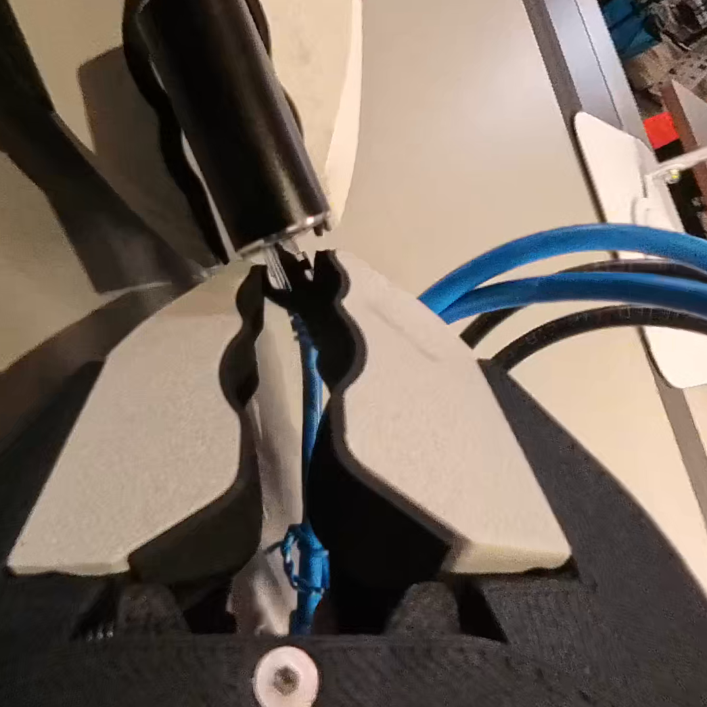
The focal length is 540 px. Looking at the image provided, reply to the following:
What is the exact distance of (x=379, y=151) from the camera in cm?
25.9

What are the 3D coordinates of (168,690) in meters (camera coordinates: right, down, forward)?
(-0.017, 0.030, 0.051)

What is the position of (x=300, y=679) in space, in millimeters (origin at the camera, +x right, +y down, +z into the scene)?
(-6, 30, 54)

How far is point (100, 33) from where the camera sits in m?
0.112

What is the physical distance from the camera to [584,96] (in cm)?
47.4

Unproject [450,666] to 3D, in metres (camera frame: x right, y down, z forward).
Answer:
(0.008, 0.029, 0.055)

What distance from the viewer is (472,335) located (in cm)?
17.1

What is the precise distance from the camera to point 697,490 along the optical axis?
0.400m

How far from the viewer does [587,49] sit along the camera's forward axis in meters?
0.517

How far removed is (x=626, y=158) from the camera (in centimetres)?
48.8

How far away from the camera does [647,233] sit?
4.67 inches

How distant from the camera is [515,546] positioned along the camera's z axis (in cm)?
7.0
